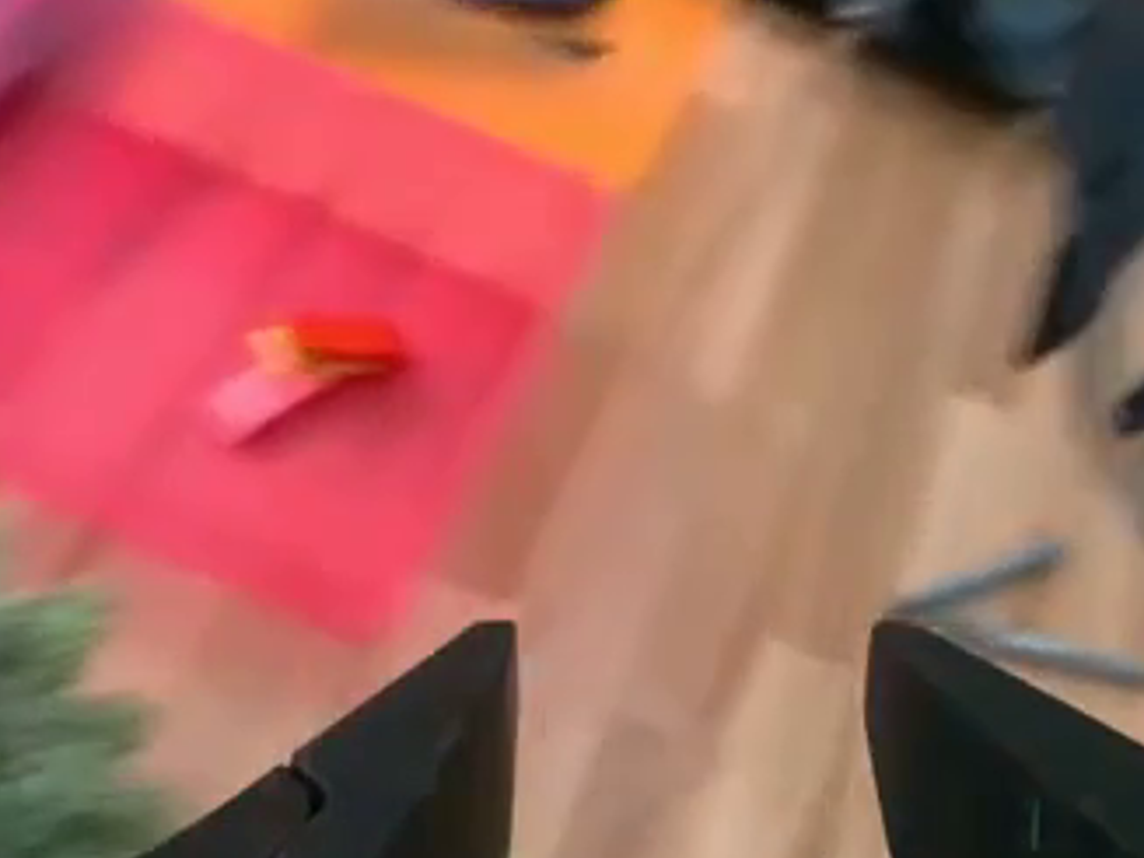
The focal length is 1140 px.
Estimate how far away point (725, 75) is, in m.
0.565
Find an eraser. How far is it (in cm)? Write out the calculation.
Location: (309, 362)
Endpoints: (208, 404), (383, 325)
Size in pixels = √((383 − 208)² + (404 − 325)²) = 192 px
Actual size ≈ 7.0 cm
Depth = focal length × actual size ÷ size in pixels = 1140 × 7.0 ÷ 192 = 41.6 cm
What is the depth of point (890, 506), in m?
0.450
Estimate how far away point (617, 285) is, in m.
0.482
